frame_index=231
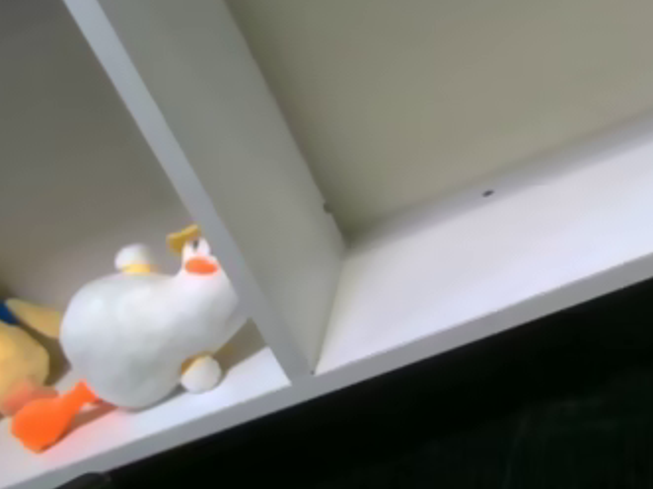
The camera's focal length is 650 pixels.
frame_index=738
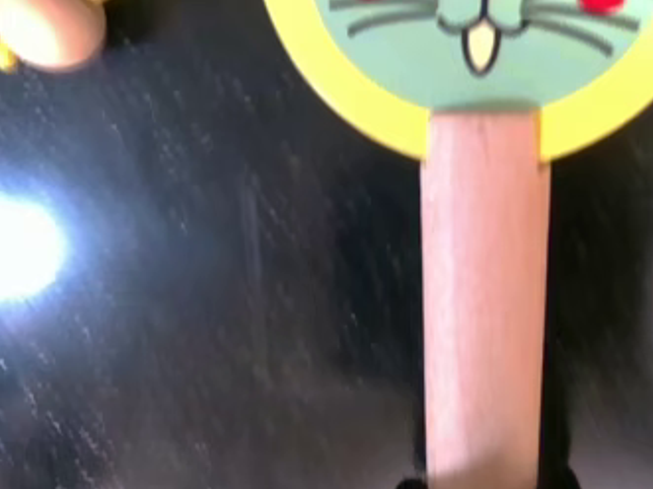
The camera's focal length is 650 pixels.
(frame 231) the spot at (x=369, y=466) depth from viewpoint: 15.1 in.
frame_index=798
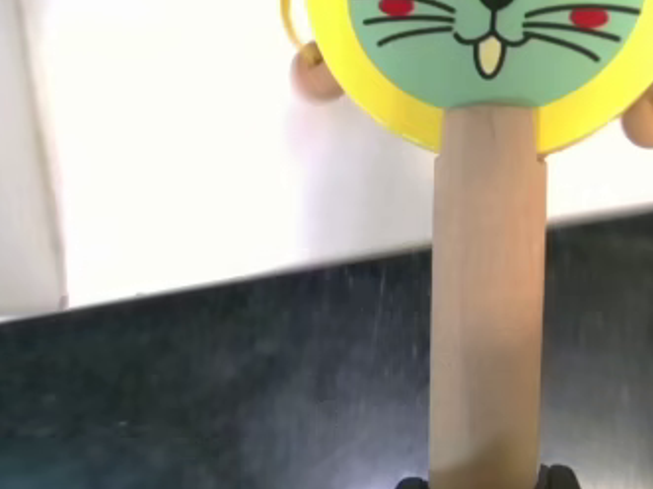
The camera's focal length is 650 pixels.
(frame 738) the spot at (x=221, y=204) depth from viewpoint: 3.8 in.
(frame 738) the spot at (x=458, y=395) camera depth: 3.2 in.
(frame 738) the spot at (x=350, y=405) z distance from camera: 4.0 in.
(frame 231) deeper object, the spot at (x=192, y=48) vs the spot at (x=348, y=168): The spot at (x=348, y=168).
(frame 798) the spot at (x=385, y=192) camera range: 6.5 in.
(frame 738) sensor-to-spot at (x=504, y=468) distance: 3.2 in.
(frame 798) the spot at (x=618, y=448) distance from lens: 9.1 in.
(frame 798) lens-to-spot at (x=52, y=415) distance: 10.9 in.
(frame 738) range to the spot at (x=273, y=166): 3.6 in.
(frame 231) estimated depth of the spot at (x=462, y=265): 14.2 in.
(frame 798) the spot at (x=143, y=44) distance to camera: 7.1 in.
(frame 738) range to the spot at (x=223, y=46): 3.5 in.
